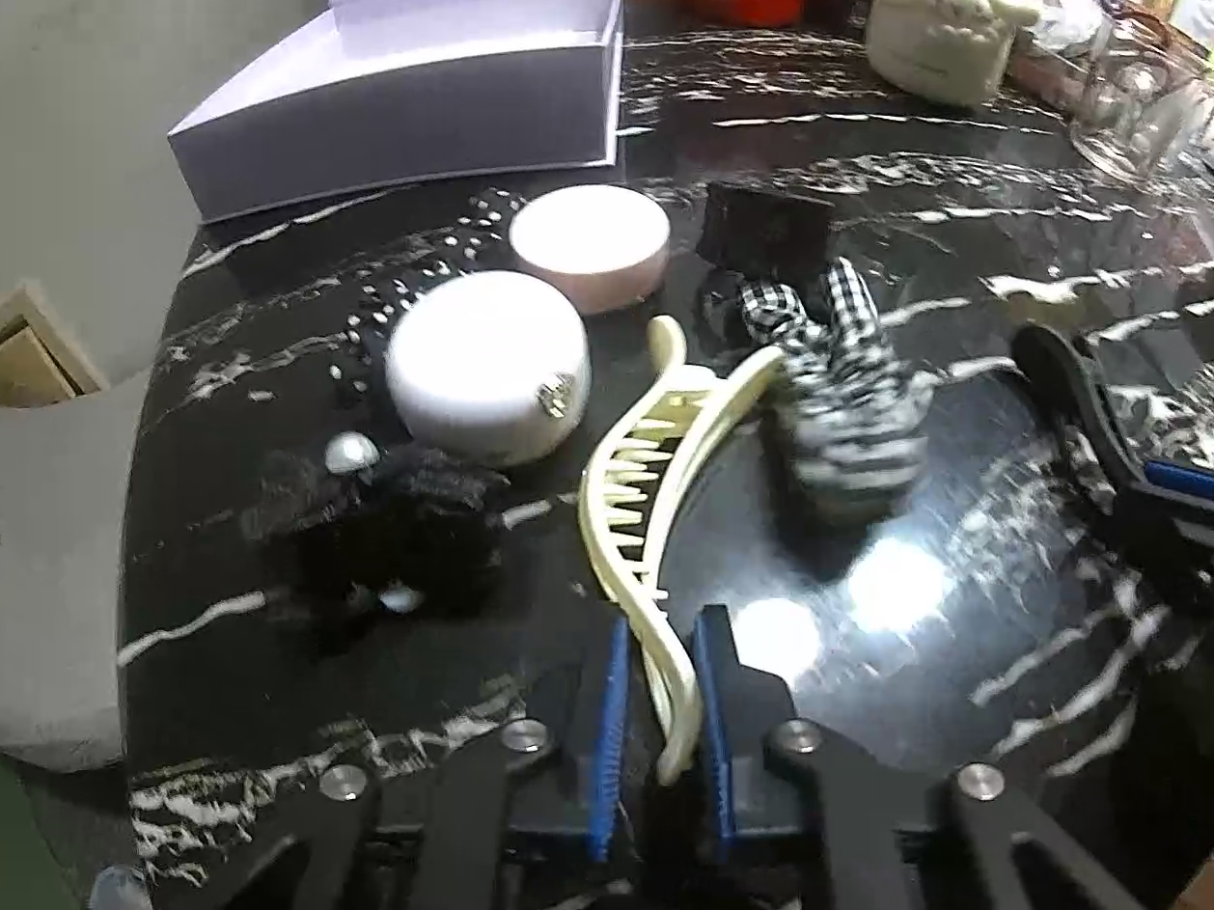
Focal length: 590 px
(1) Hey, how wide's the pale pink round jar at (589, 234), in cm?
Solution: 4.9 centimetres
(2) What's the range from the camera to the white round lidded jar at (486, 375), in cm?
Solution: 12.5 centimetres
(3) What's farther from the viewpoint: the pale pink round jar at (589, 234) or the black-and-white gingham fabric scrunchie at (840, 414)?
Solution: The pale pink round jar
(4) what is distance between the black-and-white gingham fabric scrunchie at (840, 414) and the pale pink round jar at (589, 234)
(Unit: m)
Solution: 0.097 metres
